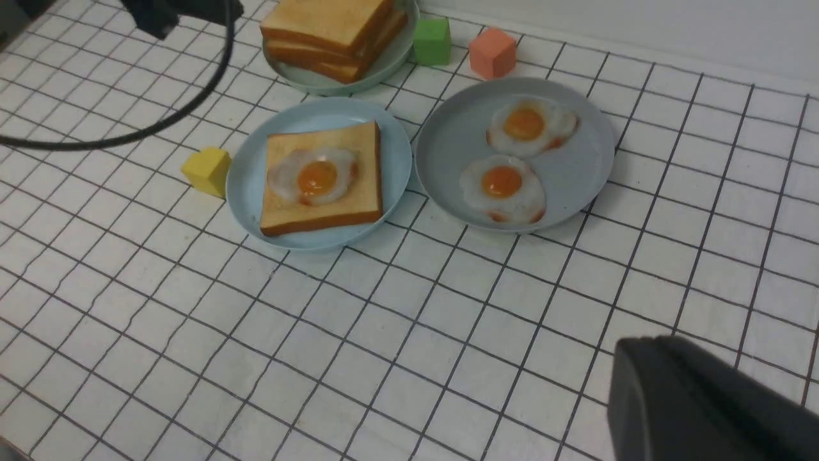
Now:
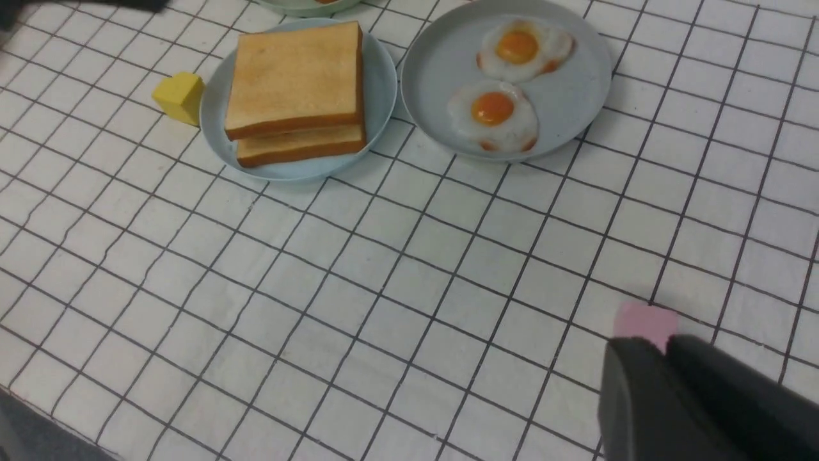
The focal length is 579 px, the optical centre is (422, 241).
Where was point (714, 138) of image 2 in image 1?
[716, 211]
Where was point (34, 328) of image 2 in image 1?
[57, 394]
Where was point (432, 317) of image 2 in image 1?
[445, 387]
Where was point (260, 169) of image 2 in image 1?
[282, 239]
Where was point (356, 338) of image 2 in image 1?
[369, 408]
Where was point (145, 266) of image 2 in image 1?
[168, 333]
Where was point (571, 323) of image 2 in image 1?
[582, 394]
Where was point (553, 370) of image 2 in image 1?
[565, 443]
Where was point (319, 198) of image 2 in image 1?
[336, 267]
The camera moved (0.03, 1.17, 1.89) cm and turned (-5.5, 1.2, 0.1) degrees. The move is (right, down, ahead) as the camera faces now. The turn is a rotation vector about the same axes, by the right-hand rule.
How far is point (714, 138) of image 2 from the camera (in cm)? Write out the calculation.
Same point in image 1: (716, 211)
Lens distortion: small
Without the rotation = (716, 211) rotated by (5.5, -1.2, -0.1) degrees = (704, 155)
Parallax in y = 155 − 138 = 17 px
Pixels from centre = 155 − 241 = -86 px
Depth = (focal length × move down − pixels from centre × move ahead) ÷ parallax = (579 × 1.17 − (-86) × 1.89) ÷ 17 = (677.43 − (-162.54)) ÷ 17 = 839.97 ÷ 17 = 49.4 cm
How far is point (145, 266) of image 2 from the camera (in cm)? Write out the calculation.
Same point in image 1: (168, 333)
Lens distortion: small
Without the rotation = (168, 333) rotated by (5.5, -1.2, -0.1) degrees = (156, 278)
Parallax in y = 278 − 266 = 12 px
Pixels from centre = 278 − 241 = 37 px
Depth = (focal length × move down − pixels from centre × move ahead) ÷ parallax = (579 × 1.17 − 37 × 1.89) ÷ 12 = (677.43 − 69.93) ÷ 12 = 607.5 ÷ 12 = 50.6 cm
